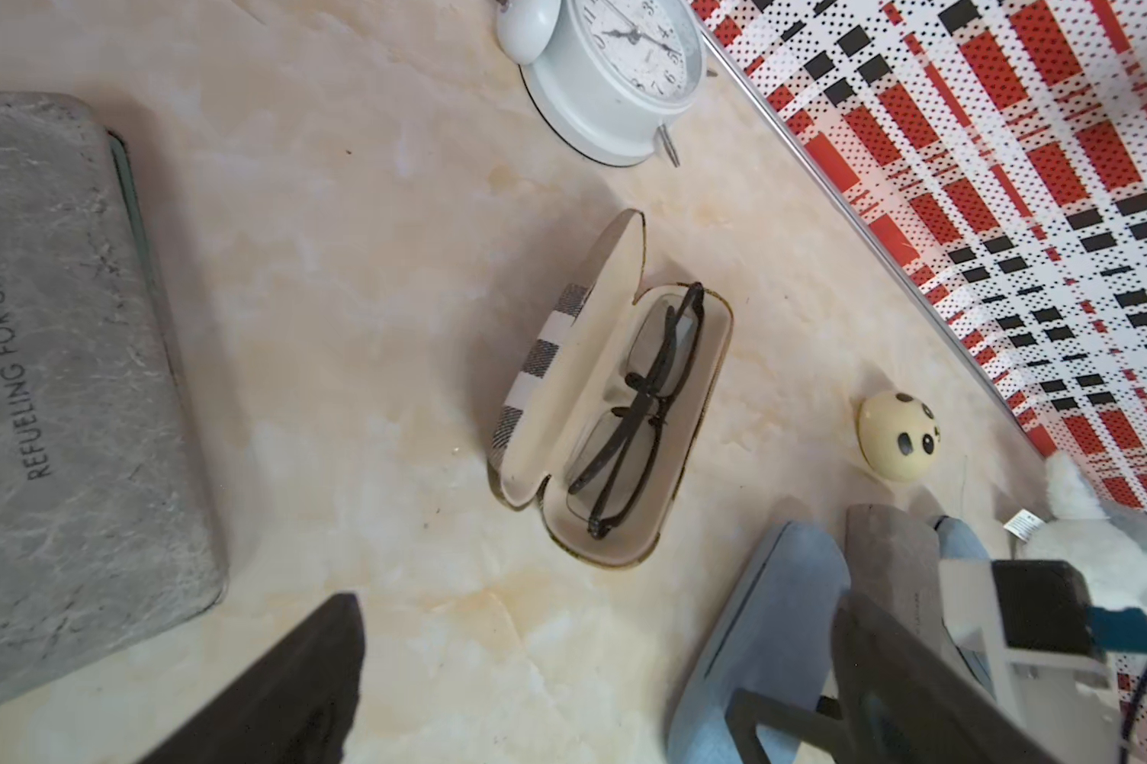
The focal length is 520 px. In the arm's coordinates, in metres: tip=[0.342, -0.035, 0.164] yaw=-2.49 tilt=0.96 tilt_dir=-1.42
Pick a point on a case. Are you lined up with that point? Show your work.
Case: at (599, 287)
Where the gripper would land if it went straight down: (388, 562)
Error right in the picture: about 0.073 m
Error up in the picture: about 0.115 m
Picture right, in the arm's axes = (cos(yaw), sin(yaw)) = (cos(-2.49), sin(-2.49)) = (-0.795, -0.606)
Picture up, in the arm's axes = (-sin(yaw), cos(yaw)) = (0.606, -0.795)
Move = error right * picture right + error up * picture up = 0.073 * (-0.795, -0.606) + 0.115 * (0.606, -0.795) = (0.012, -0.136) m
Goal = tip + move = (0.342, -0.035) + (0.012, -0.136) = (0.354, -0.171) m
Distance to move = sqrt(0.012^2 + (-0.136)^2) = 0.137 m
Lined up (within 0.02 m)? 0.137 >= 0.02, so no
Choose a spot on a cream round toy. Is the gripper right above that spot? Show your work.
Cream round toy: at (900, 436)
Where the gripper would land if it went straight down: (388, 562)
Error right in the picture: about 0.358 m
Error up in the picture: about 0.069 m
Picture right, in the arm's axes = (cos(yaw), sin(yaw)) = (cos(-2.49), sin(-2.49)) = (-0.795, -0.606)
Picture up, in the arm's axes = (-sin(yaw), cos(yaw)) = (0.606, -0.795)
Move = error right * picture right + error up * picture up = 0.358 * (-0.795, -0.606) + 0.069 * (0.606, -0.795) = (-0.243, -0.272) m
Goal = tip + move = (0.342, -0.035) + (-0.243, -0.272) = (0.099, -0.307) m
Distance to move = sqrt((-0.243)^2 + (-0.272)^2) = 0.365 m
Lined up (within 0.02 m)? 0.365 >= 0.02, so no
